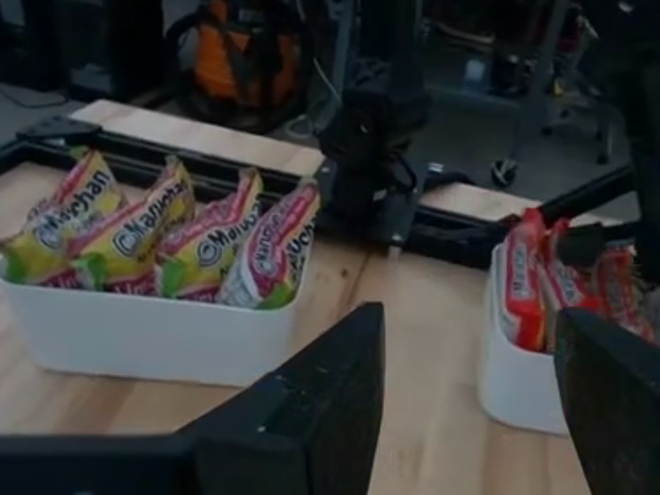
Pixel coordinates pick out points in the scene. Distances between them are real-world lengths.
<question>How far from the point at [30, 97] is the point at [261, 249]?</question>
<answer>294.9 centimetres.</answer>
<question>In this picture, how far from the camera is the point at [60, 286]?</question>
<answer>40.3 centimetres.</answer>
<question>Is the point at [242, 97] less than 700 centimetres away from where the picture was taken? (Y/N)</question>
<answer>Y.</answer>
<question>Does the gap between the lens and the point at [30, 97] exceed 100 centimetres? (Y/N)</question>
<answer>Y.</answer>
